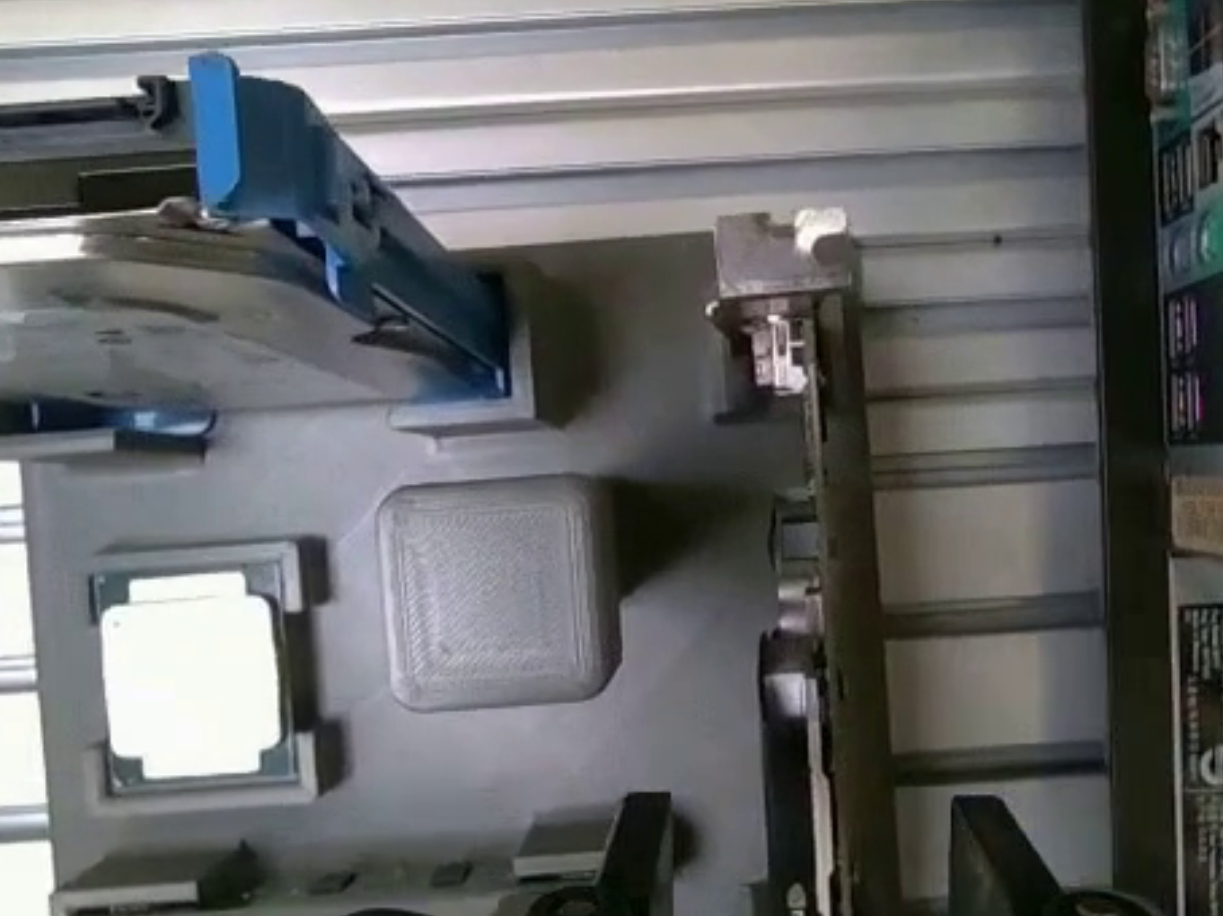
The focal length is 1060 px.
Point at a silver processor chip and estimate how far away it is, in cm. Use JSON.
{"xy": [197, 674], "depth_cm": 25.5}
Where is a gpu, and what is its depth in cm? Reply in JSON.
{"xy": [796, 863], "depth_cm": 20.0}
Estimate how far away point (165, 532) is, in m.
0.270
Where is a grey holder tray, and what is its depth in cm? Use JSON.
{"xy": [655, 402], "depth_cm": 27.2}
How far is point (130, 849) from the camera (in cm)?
26.8
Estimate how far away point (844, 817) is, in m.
0.203
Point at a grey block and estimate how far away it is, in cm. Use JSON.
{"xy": [497, 594], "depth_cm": 13.2}
